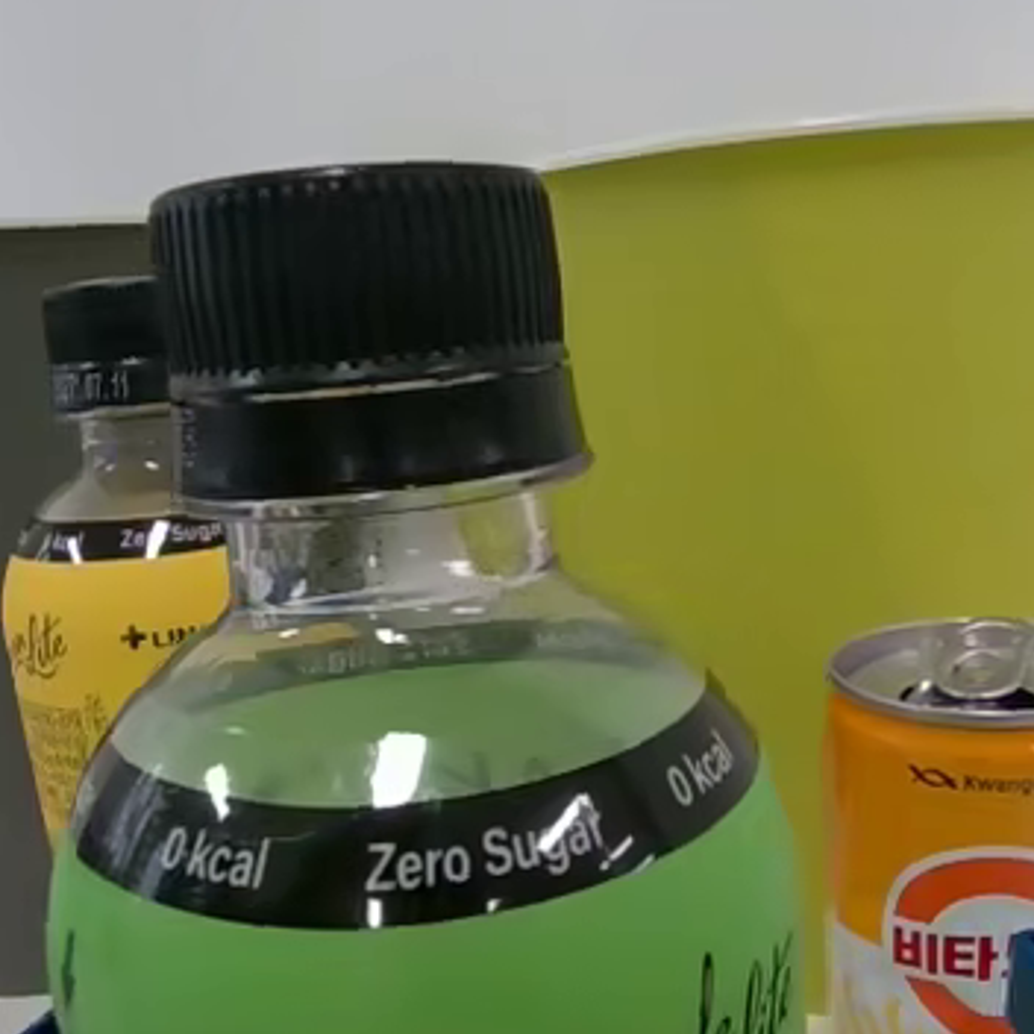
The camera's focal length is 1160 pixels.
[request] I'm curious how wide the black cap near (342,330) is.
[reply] 2.8 cm
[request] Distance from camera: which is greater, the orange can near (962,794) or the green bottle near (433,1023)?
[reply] the orange can
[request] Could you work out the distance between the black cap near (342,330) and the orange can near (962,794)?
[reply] 13.6 cm
